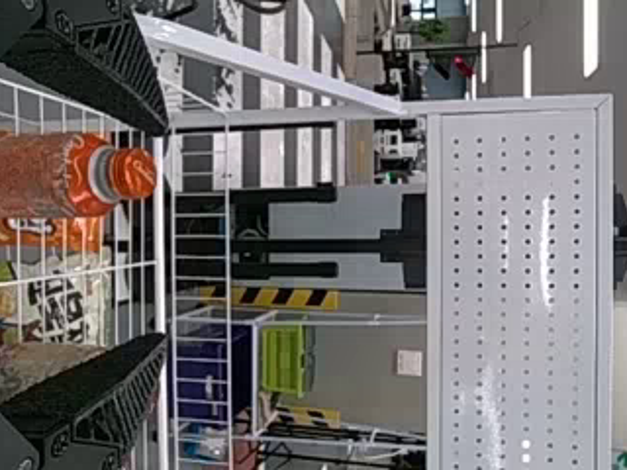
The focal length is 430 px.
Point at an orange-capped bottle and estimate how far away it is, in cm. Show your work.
Location: (51, 175)
Endpoints: (67, 134), (67, 216)
Size in the image = 216 - 134 = 82 px
True size ≈ 5.9 cm
Depth = focal length × true size / size in the image = 430 × 5.9 / 82 = 30.9 cm
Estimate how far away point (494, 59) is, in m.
6.807
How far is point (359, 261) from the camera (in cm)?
222.4
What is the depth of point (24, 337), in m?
0.484
